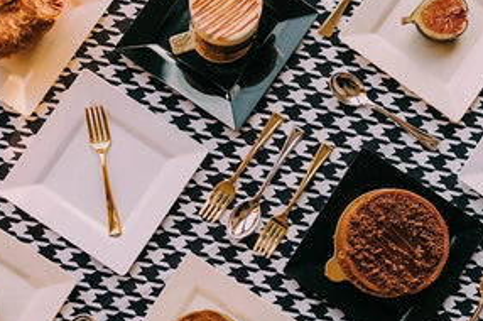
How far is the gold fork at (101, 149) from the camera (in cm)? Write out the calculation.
Opposite edges: (94, 105), (116, 237)
Actual span parallel to the image plane ≈ 10.5 cm
Apparent span = √((116 − 94)² + (237 − 105)²) = 134 px
Focal length ≈ 1340 px
Distance = focal length × actual span ÷ apparent span = 1340 × 10.5 ÷ 134 = 105.0 cm
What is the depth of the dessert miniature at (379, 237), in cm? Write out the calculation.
Opposite edges: (333, 243), (450, 243)
Actual span parallel to the image plane ≈ 9.0 cm
Apparent span = 450 − 333 = 117 px
Distance = focal length × actual span ÷ apparent span = 1340 × 9.0 ÷ 117 = 103.1 cm
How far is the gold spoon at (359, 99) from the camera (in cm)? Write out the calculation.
Opposite edges: (332, 75), (431, 150)
Actual span parallel to the image plane ≈ 9.8 cm
Apparent span = √((431 − 332)² + (150 − 75)²) = 124 px
Distance = focal length × actual span ÷ apparent span = 1340 × 9.8 ÷ 124 = 105.9 cm
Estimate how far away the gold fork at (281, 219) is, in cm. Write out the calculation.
Opposite edges: (331, 145), (258, 255)
Actual span parallel to the image plane ≈ 10.4 cm
Apparent span = √((331 − 258)² + (255 − 145)²) = 132 px
Distance = focal length × actual span ÷ apparent span = 1340 × 10.4 ÷ 132 = 105.6 cm
